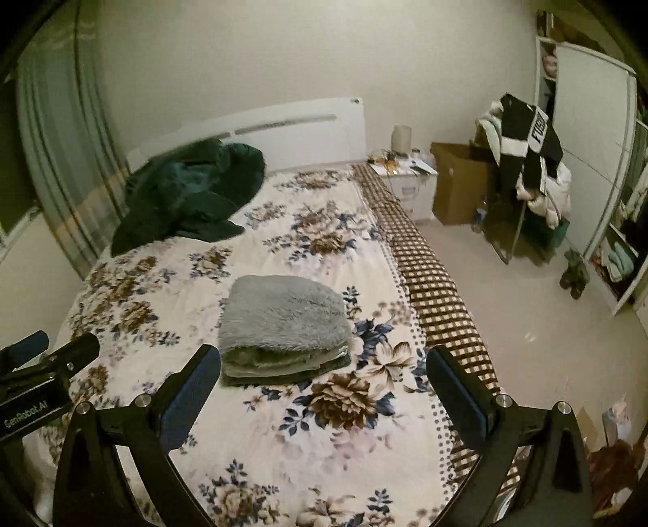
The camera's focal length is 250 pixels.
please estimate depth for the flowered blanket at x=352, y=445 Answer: I'd say 44.0 centimeters.
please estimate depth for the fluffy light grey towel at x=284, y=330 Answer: I'd say 49.8 centimeters.
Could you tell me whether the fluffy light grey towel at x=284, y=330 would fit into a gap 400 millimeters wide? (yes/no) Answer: yes
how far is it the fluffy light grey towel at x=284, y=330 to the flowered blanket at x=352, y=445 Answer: Just about 29.2 centimeters.
